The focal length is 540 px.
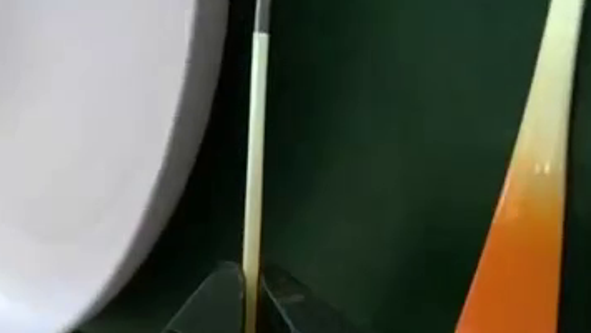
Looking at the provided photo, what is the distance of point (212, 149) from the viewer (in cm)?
17.2

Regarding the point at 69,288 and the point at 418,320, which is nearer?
the point at 418,320

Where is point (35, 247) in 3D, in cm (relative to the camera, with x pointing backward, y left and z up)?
(-21.0, 10.8, -3.3)

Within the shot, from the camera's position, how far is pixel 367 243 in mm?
143

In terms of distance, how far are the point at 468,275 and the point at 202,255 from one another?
0.276 feet

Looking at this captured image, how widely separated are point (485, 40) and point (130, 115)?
0.112 m

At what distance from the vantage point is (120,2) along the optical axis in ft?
0.607

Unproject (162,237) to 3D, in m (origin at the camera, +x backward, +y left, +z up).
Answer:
(-0.186, 0.047, -0.025)

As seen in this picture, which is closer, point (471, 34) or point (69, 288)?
point (471, 34)

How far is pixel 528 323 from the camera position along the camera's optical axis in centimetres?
11.9

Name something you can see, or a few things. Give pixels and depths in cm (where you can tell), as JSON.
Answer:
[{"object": "orange-red handle", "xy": [258, 102]}, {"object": "large dark green rectangular tray", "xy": [395, 54], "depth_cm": 14.0}, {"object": "large round pale lavender plate", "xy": [27, 102], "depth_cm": 21.9}]

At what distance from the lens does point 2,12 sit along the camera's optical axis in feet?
0.749

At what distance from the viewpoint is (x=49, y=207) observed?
209 millimetres

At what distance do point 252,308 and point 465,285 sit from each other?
0.187 ft

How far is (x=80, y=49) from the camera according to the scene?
0.199 meters

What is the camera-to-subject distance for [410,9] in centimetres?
13.8

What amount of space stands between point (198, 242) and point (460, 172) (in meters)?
0.086
